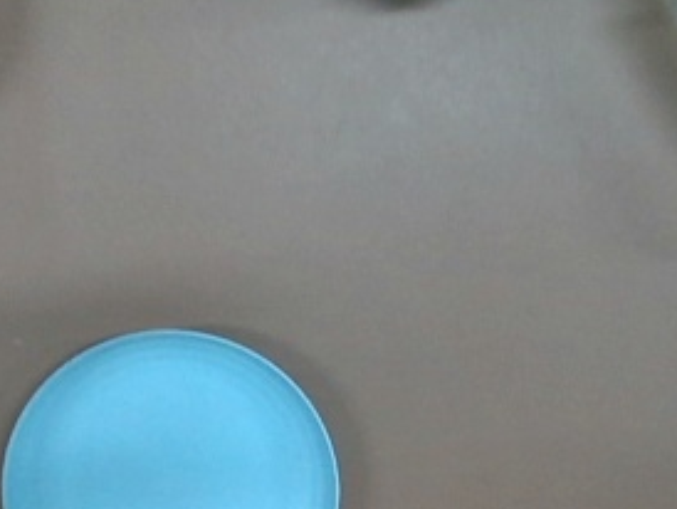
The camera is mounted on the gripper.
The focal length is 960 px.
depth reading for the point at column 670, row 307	59.0 centimeters.
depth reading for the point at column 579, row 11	57.0 centimeters.
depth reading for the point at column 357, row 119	56.4 centimeters.
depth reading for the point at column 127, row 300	56.0 centimeters.
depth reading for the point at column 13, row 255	55.1 centimeters.
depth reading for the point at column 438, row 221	57.3 centimeters.
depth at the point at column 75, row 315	55.8 centimeters.
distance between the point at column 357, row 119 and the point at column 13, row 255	21.4 centimeters.
